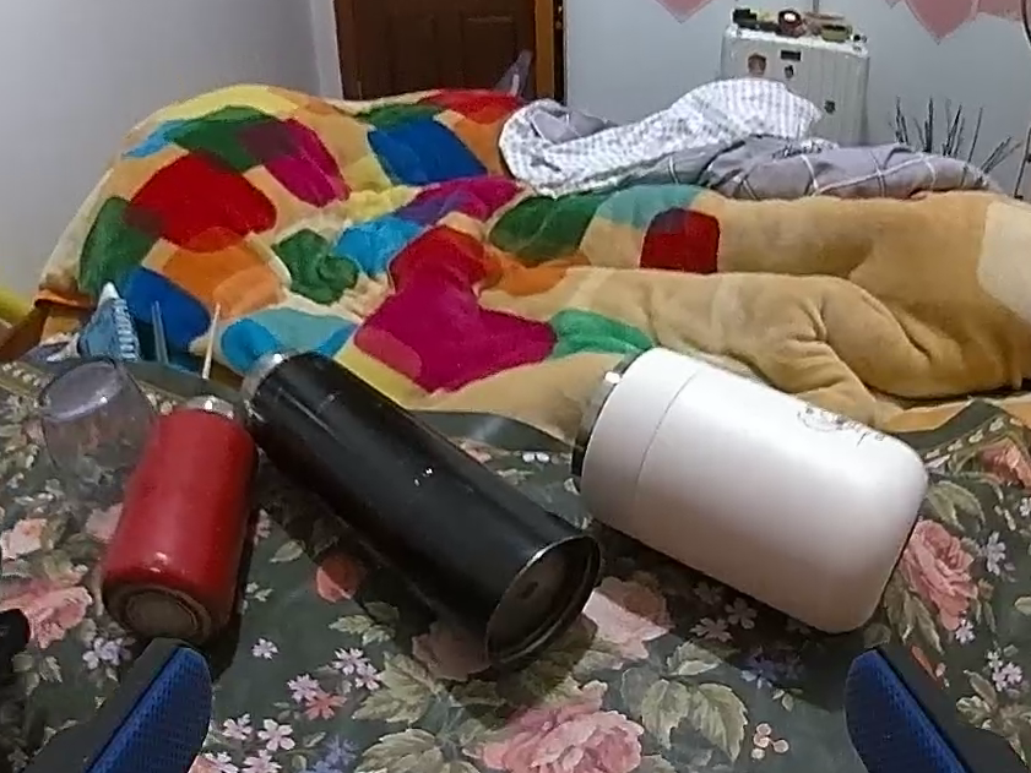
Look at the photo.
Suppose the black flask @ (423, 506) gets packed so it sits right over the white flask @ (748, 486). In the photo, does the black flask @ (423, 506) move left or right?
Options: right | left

right

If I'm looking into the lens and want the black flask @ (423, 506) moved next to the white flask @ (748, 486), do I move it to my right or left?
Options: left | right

left

